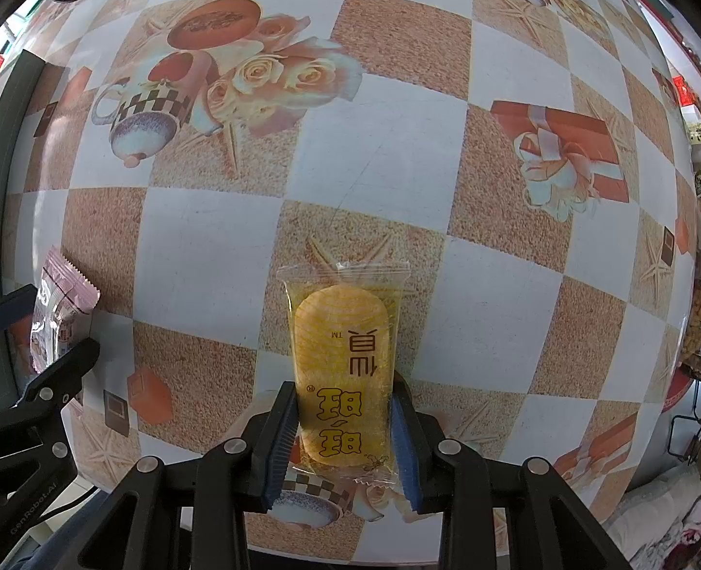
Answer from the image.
### Which has the larger depth value, the spot at [394, 98] or the spot at [474, 516]?
the spot at [394, 98]

### What's the camera depth reading for the spot at [145, 422]? (in centimetres) Roughly is fine. Spell it out.
twelve centimetres

### Let me know whether the spot at [427, 469] is farther from the camera than 2.9 centimetres.
yes

### What is the depth value of the spot at [580, 461]? (in centimetres) Roughly is fine. Spell it out.
thirteen centimetres

### How far off is the spot at [514, 333] from the spot at [394, 98]? (in centimetres) Roughly is fine. Spell it out.
twelve centimetres

